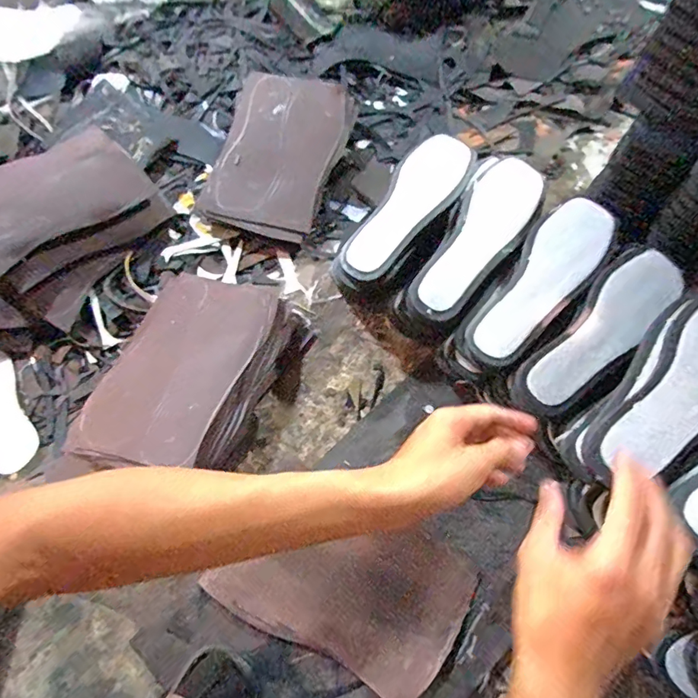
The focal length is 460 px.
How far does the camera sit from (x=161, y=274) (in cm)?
74.3

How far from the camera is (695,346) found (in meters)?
0.424

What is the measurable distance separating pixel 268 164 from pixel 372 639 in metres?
0.675

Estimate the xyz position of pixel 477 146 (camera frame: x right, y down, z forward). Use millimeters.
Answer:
(215, -338, 771)

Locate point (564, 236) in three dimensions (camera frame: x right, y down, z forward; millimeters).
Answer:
(248, -130, 532)

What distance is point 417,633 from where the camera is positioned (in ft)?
1.638

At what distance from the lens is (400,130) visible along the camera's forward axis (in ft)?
2.666

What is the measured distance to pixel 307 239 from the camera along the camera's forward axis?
73.1 centimetres

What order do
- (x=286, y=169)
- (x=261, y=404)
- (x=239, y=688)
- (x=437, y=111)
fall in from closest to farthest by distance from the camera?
(x=239, y=688) < (x=261, y=404) < (x=286, y=169) < (x=437, y=111)

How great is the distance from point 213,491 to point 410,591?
1.051 ft

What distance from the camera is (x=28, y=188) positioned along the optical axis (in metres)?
0.690

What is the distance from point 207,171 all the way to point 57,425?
467mm

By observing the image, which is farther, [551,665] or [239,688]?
[239,688]

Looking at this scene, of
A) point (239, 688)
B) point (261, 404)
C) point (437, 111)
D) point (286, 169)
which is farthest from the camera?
point (437, 111)

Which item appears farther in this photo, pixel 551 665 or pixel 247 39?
pixel 247 39

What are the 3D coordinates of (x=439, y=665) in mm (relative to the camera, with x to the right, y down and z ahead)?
(94, 329, 479)

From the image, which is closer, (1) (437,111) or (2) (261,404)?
(2) (261,404)

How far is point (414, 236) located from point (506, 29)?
0.560 metres

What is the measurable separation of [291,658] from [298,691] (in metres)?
0.031

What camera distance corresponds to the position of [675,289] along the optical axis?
19.88 inches

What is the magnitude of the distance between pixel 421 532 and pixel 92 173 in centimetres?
72.5

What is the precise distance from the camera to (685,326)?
43.4 centimetres

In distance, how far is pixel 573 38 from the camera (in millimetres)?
832
